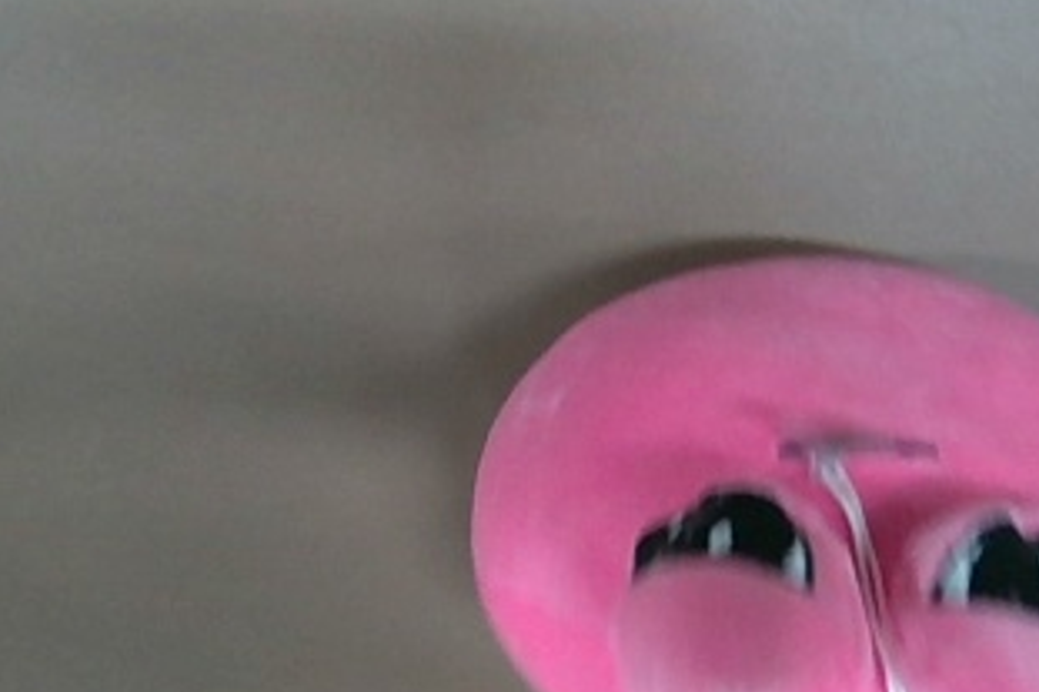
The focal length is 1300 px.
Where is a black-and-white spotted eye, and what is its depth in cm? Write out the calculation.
Location: (733, 526)
Edge pixels: (651, 529), (807, 542)
Span in pixels = sqrt((807 - 651)^2 + (542 - 529)^2) = 157 px
Physical span ≈ 3.1 cm
Depth = focal length * physical span / span in pixels = 1300 * 3.1 / 157 = 25.7 cm
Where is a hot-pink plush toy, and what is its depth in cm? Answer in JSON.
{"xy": [830, 533], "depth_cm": 25.1}
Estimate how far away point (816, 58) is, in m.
0.38
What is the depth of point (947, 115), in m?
0.38
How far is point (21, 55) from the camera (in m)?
0.40
